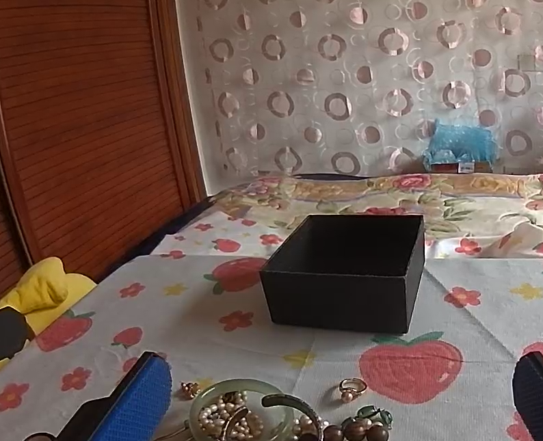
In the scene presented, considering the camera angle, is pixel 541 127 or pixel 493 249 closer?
pixel 493 249

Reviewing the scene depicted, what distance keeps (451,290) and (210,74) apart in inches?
88.50

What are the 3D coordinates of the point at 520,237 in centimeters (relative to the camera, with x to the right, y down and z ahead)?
(54.9, 3.4, 81.8)

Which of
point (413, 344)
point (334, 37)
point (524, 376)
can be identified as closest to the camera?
point (524, 376)

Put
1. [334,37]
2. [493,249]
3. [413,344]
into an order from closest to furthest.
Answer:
[413,344], [493,249], [334,37]

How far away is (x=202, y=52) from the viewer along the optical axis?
2.318 meters

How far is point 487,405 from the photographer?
234mm

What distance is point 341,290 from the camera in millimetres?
334

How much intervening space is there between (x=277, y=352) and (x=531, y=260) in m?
0.279

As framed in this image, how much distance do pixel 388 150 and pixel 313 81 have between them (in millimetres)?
542

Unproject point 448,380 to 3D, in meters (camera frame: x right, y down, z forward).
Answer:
(0.124, 0.115, 0.267)

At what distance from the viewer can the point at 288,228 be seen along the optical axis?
1303 millimetres

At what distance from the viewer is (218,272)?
0.506 m

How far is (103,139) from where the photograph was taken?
1162 millimetres

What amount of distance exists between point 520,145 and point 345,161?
0.951 meters

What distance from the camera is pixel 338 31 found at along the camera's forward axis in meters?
2.010

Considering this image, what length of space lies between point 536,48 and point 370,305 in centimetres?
199.9

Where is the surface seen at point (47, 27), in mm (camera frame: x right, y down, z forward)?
(-613, -506, 919)

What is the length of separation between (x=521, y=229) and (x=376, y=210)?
53.9 centimetres

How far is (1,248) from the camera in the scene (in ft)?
2.848

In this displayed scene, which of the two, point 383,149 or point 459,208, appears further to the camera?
point 383,149

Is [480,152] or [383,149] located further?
[383,149]

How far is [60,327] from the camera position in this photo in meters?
0.446
